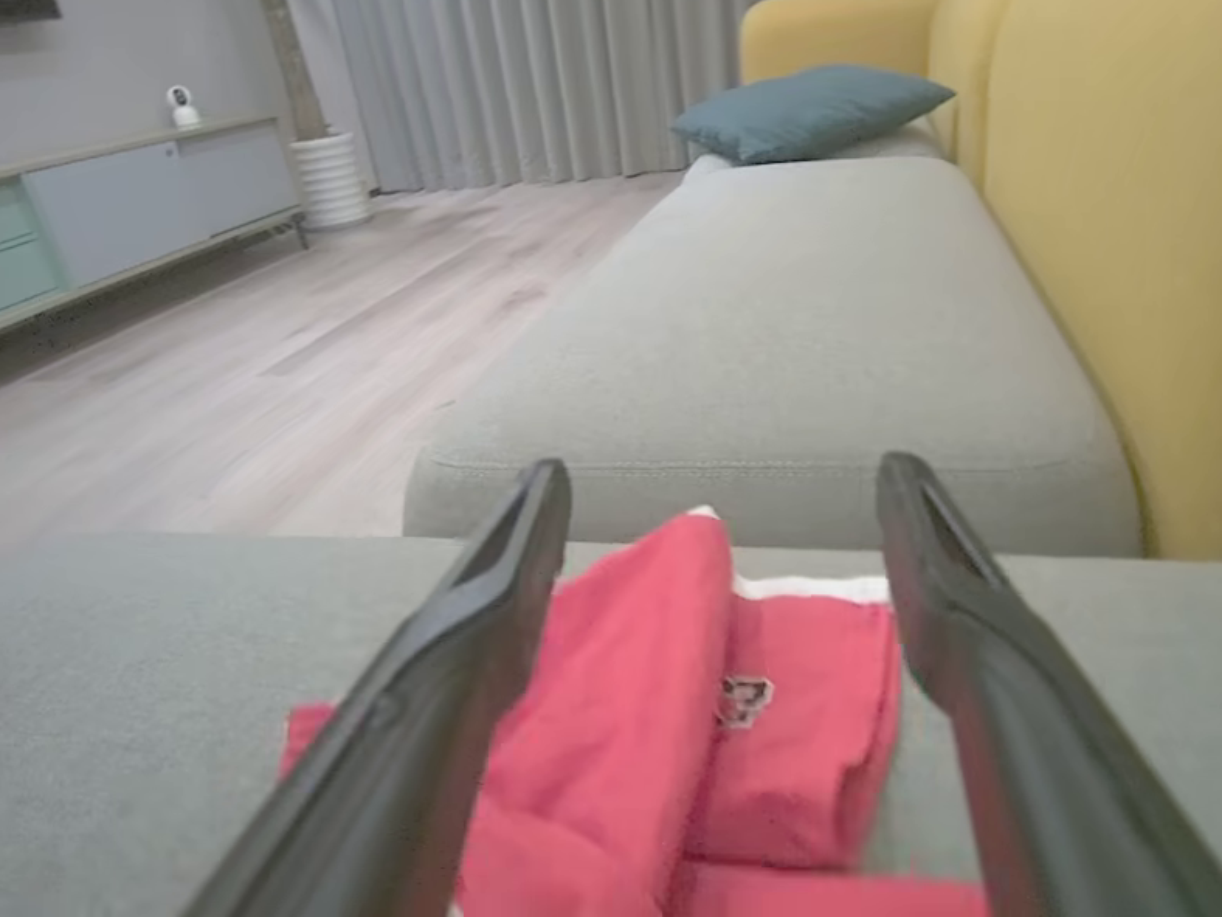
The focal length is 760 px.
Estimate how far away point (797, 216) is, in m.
1.032
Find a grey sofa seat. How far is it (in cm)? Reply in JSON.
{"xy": [805, 329], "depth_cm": 66.0}
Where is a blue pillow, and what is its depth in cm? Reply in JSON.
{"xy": [797, 115], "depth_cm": 150.8}
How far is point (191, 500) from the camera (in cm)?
126.9
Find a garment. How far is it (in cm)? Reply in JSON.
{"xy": [687, 759], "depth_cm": 21.8}
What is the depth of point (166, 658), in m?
0.354
